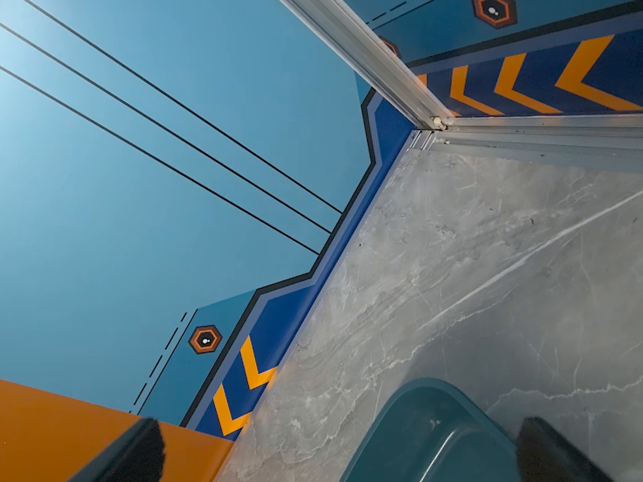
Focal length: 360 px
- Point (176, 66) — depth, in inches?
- Seen from the camera, point (176, 66) lies at a depth of 18.0 in.
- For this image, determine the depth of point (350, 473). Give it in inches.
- The range from the camera to point (350, 473) is 11.1 in.
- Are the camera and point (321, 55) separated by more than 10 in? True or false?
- True.
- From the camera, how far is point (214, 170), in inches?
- The depth of point (214, 170) is 19.8 in.
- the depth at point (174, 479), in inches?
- Measured from the camera, point (174, 479) is 23.7 in away.
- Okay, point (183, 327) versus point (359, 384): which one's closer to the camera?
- Depth-wise, of point (183, 327) and point (359, 384), the nearer is point (359, 384).
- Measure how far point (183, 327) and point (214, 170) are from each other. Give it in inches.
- The Euclidean distance from point (183, 327) to point (214, 170) measures 8.6 in.
